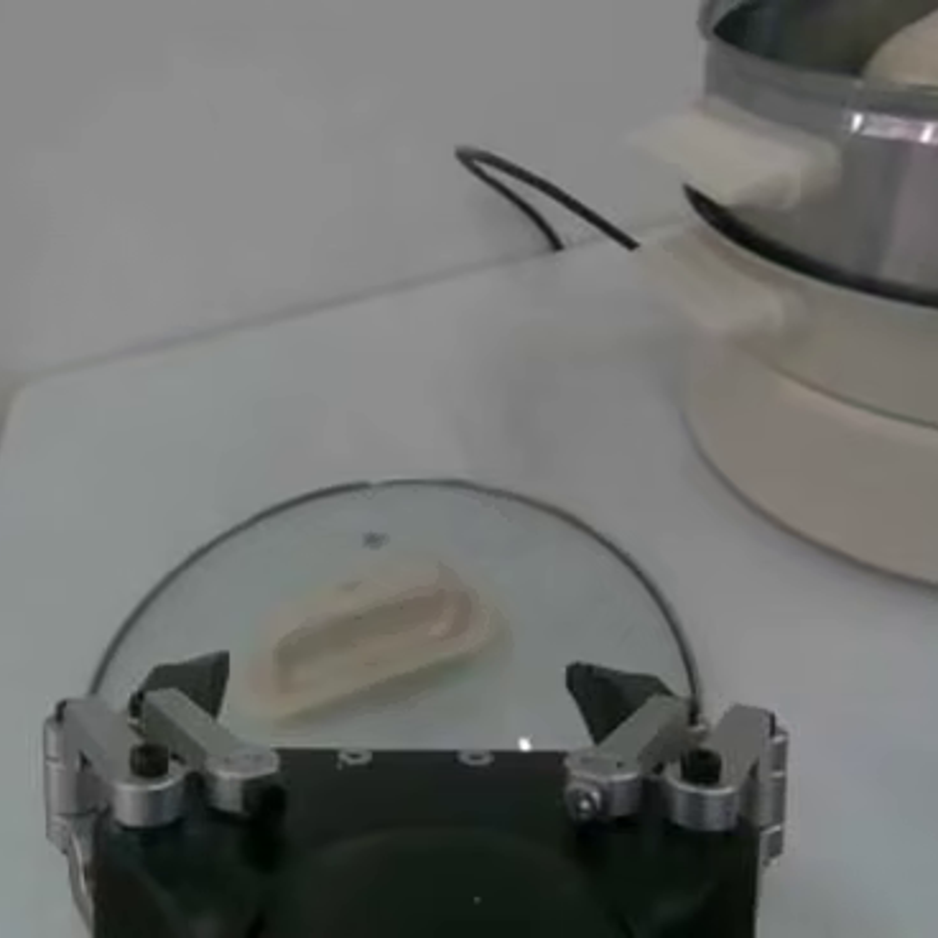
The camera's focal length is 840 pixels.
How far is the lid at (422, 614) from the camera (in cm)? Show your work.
Physical size ≈ 27.1 cm
Opposite edges: (133, 614), (671, 614)
Size in the image = 671 - 133 = 538 px
Depth = focal length × physical size / size in the image = 840 × 27.1 / 538 = 42.3 cm
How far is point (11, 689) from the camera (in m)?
0.43
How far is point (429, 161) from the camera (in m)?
0.64
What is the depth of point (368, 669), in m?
0.36
